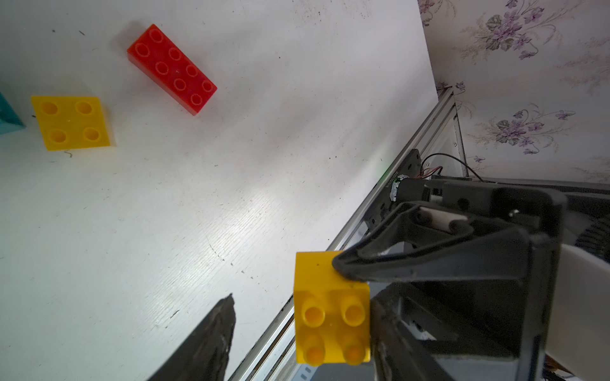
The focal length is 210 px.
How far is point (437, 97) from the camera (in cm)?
50.7
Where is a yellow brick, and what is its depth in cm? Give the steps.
Pixel: (331, 299)
Endpoints: (294, 309), (369, 307)
Span in the image = sqrt((369 - 294)^2 + (309 - 307)^2) = 75 px
True span ≈ 3.2 cm
Depth = focal length * true span / span in the image = 210 * 3.2 / 75 = 9.0 cm
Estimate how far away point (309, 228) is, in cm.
32.2
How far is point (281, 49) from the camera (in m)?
0.265
